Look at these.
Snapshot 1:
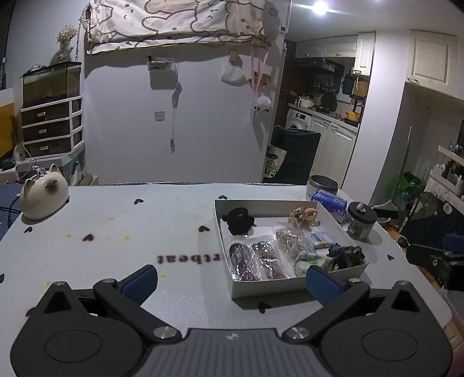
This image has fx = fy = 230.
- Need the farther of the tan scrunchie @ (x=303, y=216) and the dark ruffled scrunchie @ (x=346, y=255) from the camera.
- The tan scrunchie.
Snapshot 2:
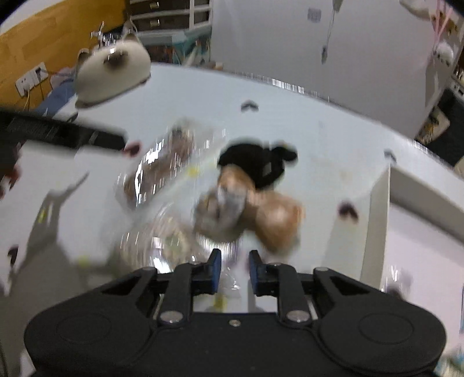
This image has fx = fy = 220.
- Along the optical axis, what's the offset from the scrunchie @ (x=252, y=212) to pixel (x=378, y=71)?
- 19 in.
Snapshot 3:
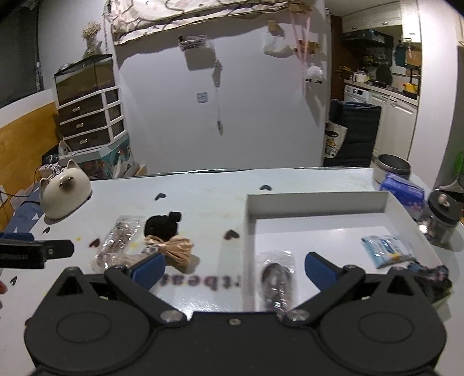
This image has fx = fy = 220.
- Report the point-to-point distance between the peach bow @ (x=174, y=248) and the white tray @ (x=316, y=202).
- 11 in.
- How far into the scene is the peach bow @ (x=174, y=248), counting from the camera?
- 13 in.
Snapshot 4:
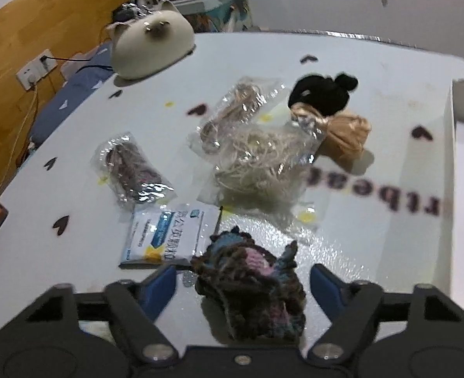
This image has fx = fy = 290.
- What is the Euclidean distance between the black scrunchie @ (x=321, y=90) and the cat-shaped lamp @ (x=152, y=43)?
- 14 in.
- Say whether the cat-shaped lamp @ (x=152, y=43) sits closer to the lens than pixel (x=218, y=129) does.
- No.
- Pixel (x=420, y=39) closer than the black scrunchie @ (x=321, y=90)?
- No.
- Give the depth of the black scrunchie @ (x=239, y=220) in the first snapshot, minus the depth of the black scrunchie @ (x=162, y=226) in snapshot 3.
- 8 in.
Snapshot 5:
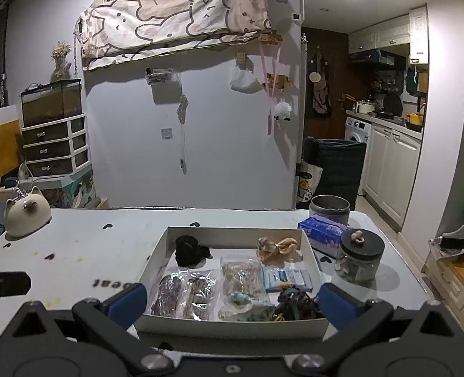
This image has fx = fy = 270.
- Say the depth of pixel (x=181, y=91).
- 50 in.
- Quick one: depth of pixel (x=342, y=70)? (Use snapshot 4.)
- 16 in.
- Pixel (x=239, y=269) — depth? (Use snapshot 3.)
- 13 in.
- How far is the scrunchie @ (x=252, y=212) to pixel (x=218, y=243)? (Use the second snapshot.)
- 2 in.
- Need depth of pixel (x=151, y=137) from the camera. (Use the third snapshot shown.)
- 46 in.
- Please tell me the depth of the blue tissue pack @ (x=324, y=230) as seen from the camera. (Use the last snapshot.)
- 23 in.
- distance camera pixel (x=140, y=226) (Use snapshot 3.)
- 17 in.
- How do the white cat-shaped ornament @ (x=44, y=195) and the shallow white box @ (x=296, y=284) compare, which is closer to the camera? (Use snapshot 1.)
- The shallow white box.
